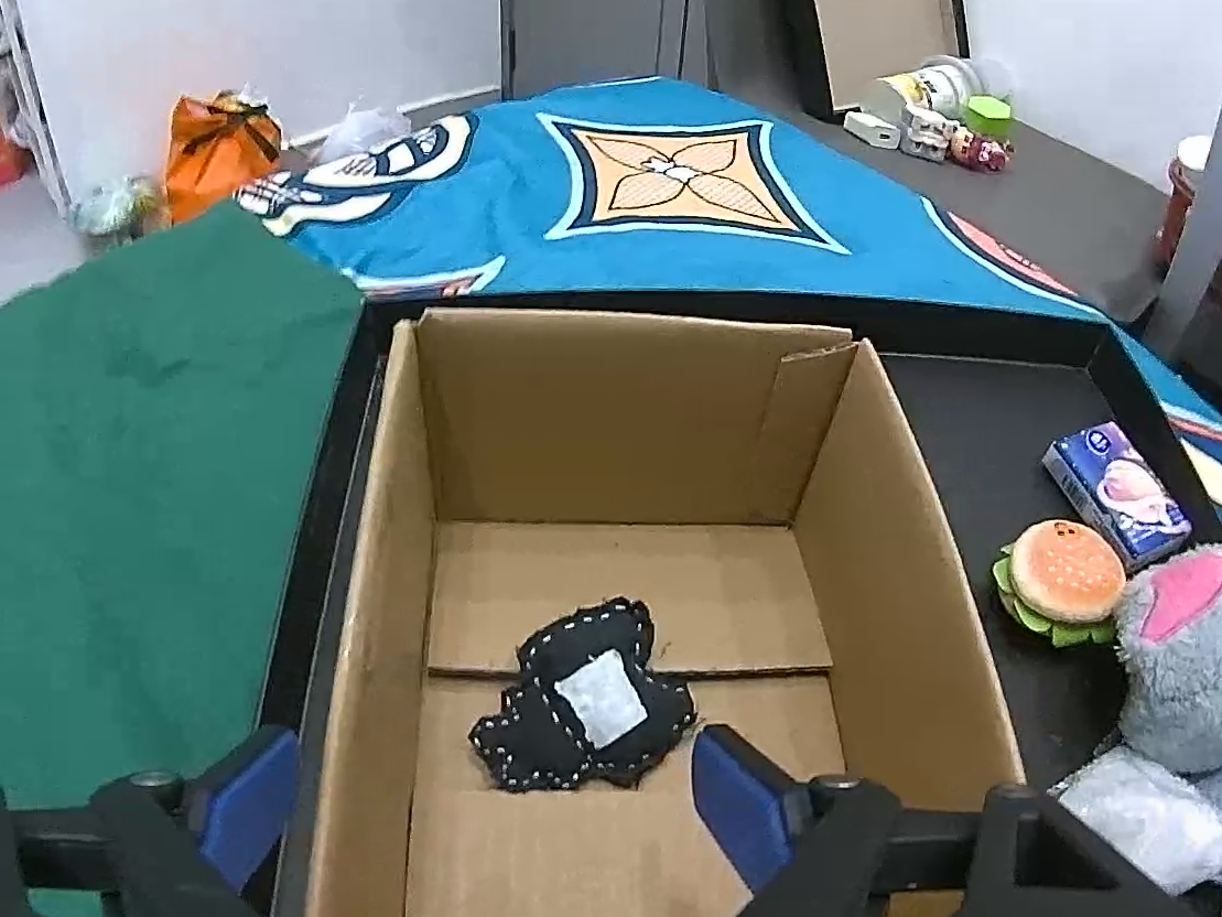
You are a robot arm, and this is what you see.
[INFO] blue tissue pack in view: 1
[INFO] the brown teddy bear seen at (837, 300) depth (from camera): not in view
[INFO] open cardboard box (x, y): (905, 513)
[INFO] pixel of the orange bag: (217, 148)
